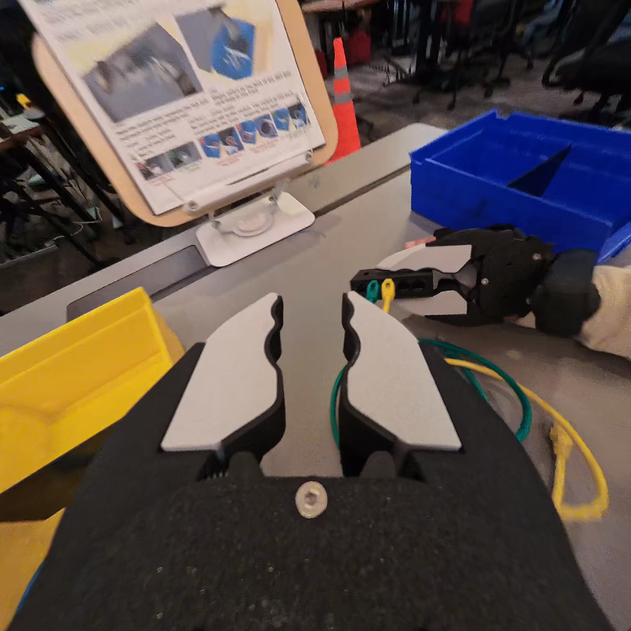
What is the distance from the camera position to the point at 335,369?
0.333 m

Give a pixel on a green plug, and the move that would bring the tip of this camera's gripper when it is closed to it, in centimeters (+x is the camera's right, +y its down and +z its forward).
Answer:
[372, 290], offset (6.0, -1.6, 13.1)

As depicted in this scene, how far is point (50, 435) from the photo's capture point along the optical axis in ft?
1.095

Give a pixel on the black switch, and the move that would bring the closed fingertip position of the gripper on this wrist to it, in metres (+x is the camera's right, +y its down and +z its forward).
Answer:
[424, 281], offset (0.109, -0.023, 0.118)

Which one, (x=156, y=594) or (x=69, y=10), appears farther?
(x=69, y=10)

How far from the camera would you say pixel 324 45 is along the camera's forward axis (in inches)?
140.52

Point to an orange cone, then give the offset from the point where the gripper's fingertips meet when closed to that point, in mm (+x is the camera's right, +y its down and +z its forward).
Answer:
(343,102), offset (177, -1338, 1534)

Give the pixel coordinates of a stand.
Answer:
(191,102)

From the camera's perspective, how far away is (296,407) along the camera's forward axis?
1.021 ft

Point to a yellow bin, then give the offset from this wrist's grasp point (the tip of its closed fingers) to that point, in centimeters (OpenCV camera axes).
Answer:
(85, 358), offset (-28.6, 6.4, 18.8)

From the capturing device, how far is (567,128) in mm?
407

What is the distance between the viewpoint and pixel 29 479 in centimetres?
23.1

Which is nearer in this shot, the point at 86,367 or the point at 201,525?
the point at 201,525

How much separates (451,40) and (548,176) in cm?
279.5

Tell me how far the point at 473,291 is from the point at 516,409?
5.21 inches

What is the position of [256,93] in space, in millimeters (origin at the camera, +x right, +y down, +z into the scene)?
(-84, -317, 377)

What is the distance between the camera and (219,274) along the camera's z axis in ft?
1.572

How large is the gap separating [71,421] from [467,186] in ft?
2.036

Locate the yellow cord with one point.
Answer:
(580, 454)

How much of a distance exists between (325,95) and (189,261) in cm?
36.8

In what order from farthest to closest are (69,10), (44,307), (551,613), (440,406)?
(44,307) > (69,10) > (440,406) > (551,613)

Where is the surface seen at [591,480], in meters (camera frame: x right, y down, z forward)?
(0.241, 0.144, 0.231)

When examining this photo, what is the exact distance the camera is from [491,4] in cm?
199.1
